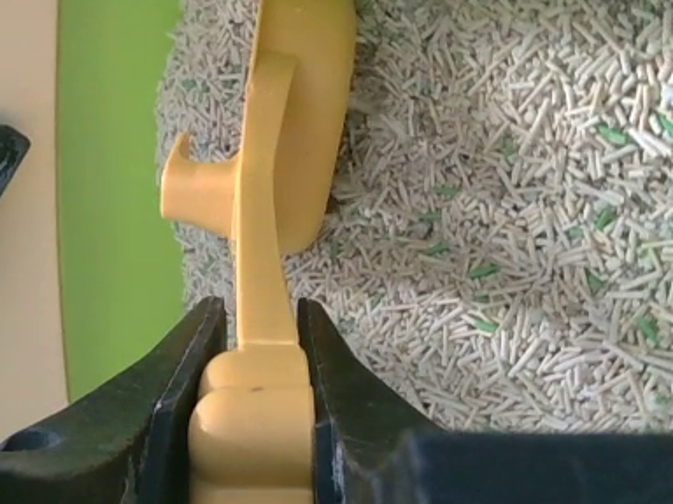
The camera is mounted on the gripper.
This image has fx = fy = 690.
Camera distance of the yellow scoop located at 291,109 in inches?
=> 7.4
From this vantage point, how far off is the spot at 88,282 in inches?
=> 11.4
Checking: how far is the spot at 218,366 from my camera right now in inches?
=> 4.0
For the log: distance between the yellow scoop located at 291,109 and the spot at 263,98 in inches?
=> 0.6
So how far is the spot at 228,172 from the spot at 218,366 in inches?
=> 3.3
